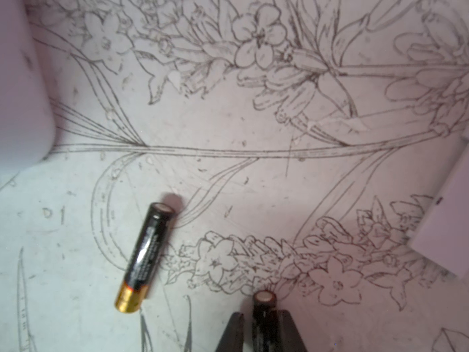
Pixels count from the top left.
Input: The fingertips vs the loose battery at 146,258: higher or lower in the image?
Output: In the image, the fingertips appear lower than the loose battery at 146,258.
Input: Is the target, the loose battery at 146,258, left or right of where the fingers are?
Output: It's left for the loose battery at 146,258.
